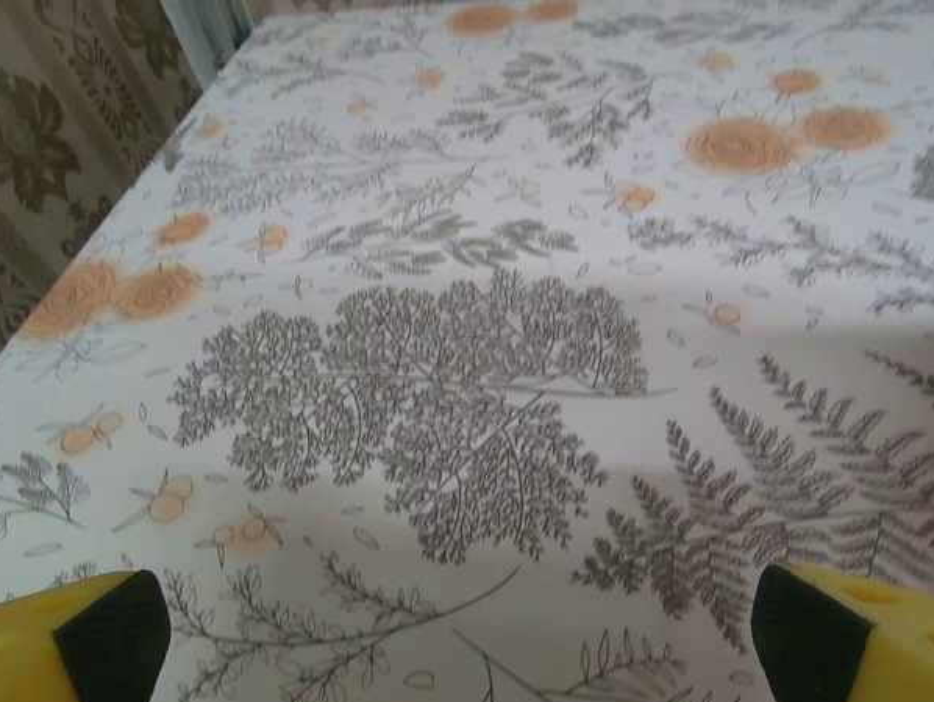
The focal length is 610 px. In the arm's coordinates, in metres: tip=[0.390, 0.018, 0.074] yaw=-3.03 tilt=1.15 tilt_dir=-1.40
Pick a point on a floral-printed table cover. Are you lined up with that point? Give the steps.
Floral-printed table cover: at (500, 327)
Spot straight below the gripper: (489, 690)
Gap right in the image ≈ 0.009 m
Gap up in the image ≈ 0.110 m
Image right, in the arm's axes = (cos(yaw), sin(yaw)) = (cos(-3.03), sin(-3.03)) = (-0.994, -0.111)
Image up, in the arm's axes = (-sin(yaw), cos(yaw)) = (0.111, -0.994)
Move = gap right * image right + gap up * image up = 0.009 * (-0.994, -0.111) + 0.110 * (0.111, -0.994) = (0.003, -0.110) m
New position = tip + move = (0.390, 0.018) + (0.003, -0.110) = (0.393, -0.092) m
Length of the move = sqrt(0.003^2 + (-0.110)^2) = 0.110 m
Lined up (within 0.02 m)? 0.110 >= 0.02, so no
